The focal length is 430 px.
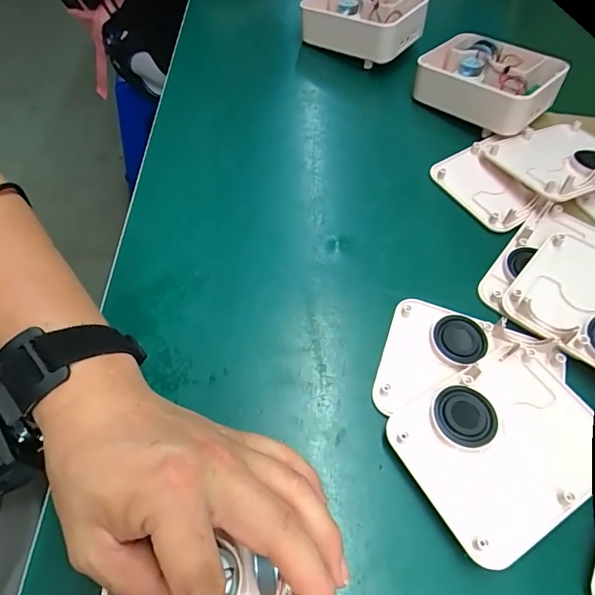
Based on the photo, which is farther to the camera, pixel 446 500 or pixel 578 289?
pixel 578 289

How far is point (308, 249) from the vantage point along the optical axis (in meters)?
0.36

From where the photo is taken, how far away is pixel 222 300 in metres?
0.34

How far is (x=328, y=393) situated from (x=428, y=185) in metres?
0.24

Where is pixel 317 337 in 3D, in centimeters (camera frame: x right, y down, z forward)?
(1.5, 3.0, 31.6)

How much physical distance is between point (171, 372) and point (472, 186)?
31.8cm

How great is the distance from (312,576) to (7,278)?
221 millimetres

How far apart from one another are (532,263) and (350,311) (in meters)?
0.16

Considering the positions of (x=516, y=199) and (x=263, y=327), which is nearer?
(x=263, y=327)

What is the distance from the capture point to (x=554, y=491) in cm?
25.1

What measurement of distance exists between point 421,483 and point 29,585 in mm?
232

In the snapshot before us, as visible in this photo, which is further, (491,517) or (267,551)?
(491,517)

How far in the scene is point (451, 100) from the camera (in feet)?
1.48

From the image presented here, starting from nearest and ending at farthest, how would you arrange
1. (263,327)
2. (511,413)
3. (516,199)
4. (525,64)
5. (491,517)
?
(491,517)
(511,413)
(263,327)
(516,199)
(525,64)

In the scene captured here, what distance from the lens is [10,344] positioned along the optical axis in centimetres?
21.7

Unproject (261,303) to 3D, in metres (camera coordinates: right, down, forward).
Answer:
(-0.028, 0.004, 0.332)

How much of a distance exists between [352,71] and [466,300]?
13.35 inches

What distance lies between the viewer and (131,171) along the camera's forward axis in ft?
3.63

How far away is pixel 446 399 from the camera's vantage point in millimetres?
279

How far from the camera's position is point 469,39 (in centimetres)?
47.6

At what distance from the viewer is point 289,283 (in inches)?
13.52

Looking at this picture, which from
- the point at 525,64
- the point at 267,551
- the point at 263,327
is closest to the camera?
the point at 267,551

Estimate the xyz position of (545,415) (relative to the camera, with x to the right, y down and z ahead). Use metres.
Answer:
(0.164, 0.078, 0.281)
